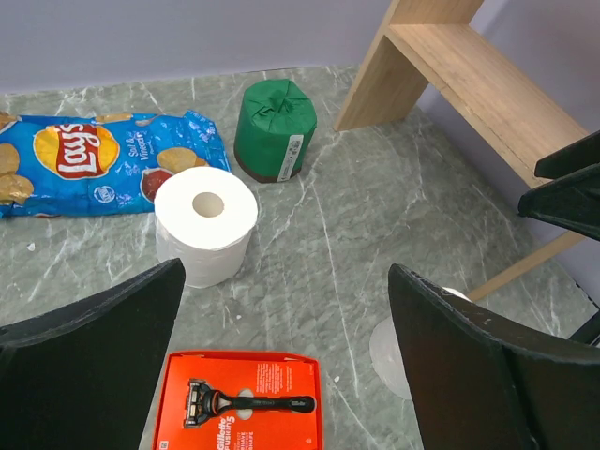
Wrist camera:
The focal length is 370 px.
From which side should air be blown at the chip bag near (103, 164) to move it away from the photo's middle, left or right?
right
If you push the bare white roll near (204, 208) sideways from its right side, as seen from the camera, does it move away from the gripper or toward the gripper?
away from the gripper
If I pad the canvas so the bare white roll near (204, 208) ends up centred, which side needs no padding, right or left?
right
